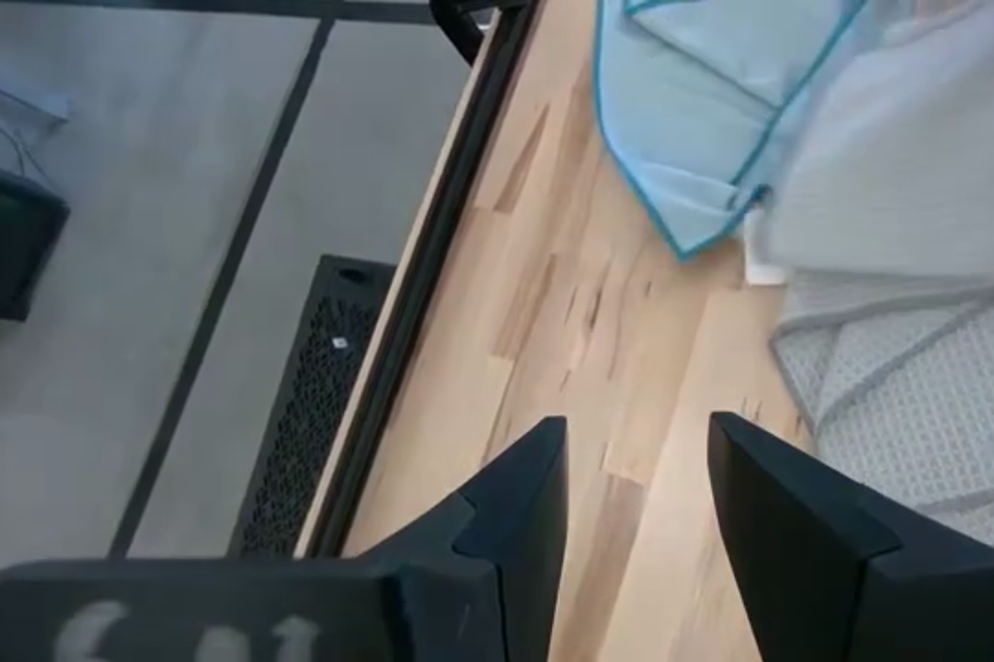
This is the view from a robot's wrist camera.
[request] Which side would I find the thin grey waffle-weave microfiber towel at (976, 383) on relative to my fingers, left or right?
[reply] right
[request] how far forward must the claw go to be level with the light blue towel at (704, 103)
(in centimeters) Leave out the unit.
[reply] 40.1
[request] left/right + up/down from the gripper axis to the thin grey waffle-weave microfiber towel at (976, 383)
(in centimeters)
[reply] 23.0 right, then 9.3 down
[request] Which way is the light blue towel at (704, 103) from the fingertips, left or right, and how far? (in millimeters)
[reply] 85 right
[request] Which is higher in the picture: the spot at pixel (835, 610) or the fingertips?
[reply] the fingertips
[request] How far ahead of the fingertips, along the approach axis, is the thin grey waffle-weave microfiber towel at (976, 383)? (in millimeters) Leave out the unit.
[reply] 232
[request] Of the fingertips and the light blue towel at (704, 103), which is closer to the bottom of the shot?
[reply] the fingertips
